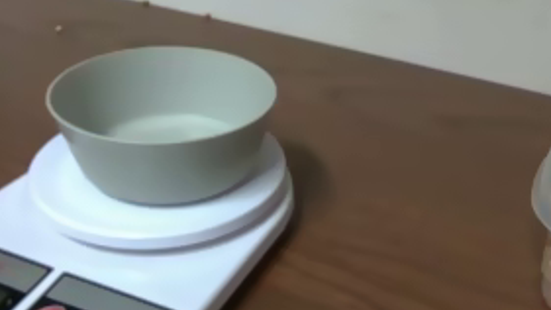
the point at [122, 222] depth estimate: 13.3 in
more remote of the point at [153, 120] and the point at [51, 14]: The point at [51, 14]
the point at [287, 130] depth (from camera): 19.6 in
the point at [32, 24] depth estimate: 26.9 in
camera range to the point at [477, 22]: 22.8 in
